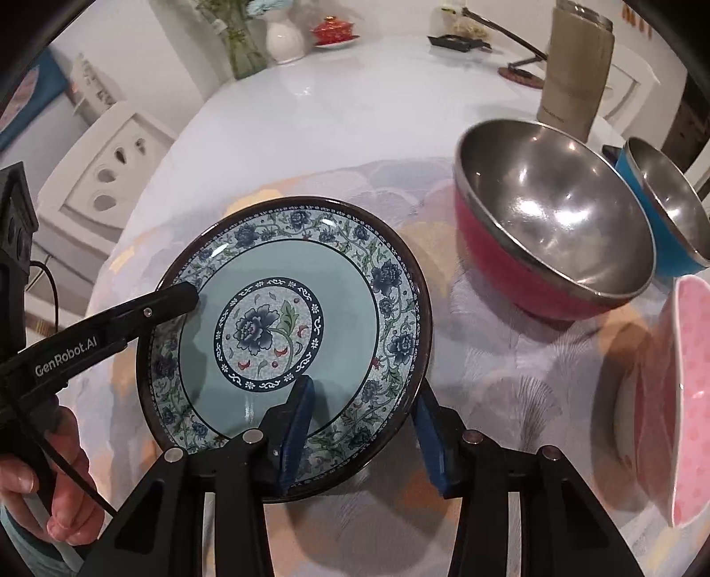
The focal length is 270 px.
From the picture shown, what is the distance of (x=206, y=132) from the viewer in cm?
33.4

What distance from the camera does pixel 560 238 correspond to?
0.441 ft

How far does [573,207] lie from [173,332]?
0.868 ft

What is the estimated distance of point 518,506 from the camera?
9.4 cm

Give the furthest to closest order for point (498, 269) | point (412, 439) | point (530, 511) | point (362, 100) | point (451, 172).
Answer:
point (362, 100)
point (451, 172)
point (412, 439)
point (498, 269)
point (530, 511)

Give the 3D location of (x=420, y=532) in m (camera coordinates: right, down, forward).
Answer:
(0.031, 0.108, 0.102)

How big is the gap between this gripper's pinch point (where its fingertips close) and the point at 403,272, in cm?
6.1

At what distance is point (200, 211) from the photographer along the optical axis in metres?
0.220

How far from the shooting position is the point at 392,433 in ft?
0.342

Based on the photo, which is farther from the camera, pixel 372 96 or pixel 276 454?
pixel 372 96

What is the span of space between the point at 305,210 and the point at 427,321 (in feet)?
0.335

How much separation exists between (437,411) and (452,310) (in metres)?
0.065

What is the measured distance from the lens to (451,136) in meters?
0.210

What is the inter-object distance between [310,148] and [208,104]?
0.478 metres

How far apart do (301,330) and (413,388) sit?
0.065 m

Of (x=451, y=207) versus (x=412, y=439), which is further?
(x=451, y=207)

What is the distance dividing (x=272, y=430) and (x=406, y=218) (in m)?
0.145

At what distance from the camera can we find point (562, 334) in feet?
0.404

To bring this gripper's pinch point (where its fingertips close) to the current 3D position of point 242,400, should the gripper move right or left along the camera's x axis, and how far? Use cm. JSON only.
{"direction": "left", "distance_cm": 6.2}

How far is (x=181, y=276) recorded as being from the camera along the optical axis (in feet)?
0.528

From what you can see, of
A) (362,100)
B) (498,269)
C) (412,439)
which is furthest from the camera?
(362,100)

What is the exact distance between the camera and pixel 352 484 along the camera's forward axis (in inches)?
4.65

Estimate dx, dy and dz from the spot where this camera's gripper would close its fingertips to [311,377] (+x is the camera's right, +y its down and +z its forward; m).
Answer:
(-0.024, -0.006, 0.001)

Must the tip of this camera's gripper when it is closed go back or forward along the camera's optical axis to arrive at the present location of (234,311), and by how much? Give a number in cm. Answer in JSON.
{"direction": "forward", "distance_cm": 2.4}

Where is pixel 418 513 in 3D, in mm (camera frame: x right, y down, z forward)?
(30, 97, 106)

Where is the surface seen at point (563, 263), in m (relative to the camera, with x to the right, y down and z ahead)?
(0.129, -0.032, 0.133)

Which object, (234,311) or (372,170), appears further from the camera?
(372,170)
